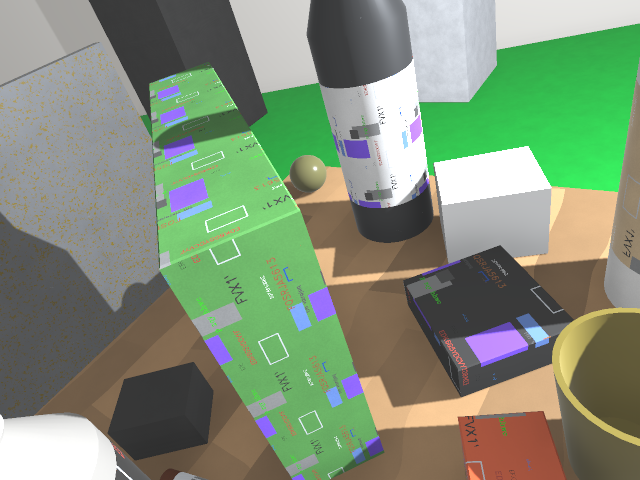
Seen from the camera, which is farther off, the box at pixel 253,279 or the surface at 453,54? surface at 453,54
Find the real distance, not the image one, between the box at pixel 253,279 and the ball at pixel 308,173. I need it in cm. No need to be exact. Digits only. 34
How far away does the surface at 516,45 sit from the point where this was shot in cm? No need to be exact. Digits only. 255
Give me the range from the camera to the ball at pixel 308,173. I need it in cm. No need to be exact. Digits only. 50
